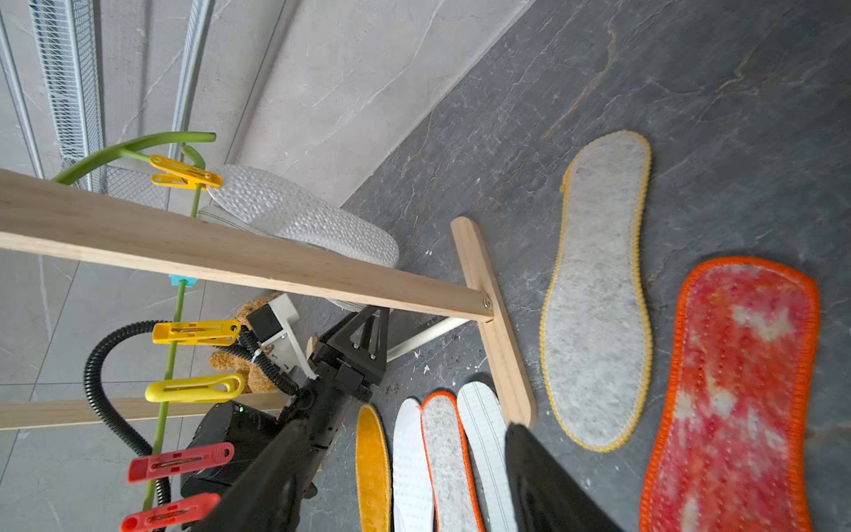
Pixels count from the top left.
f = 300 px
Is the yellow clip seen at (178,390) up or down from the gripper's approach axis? Down
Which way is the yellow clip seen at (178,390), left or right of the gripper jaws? Left
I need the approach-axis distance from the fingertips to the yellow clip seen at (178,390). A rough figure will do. 79 mm
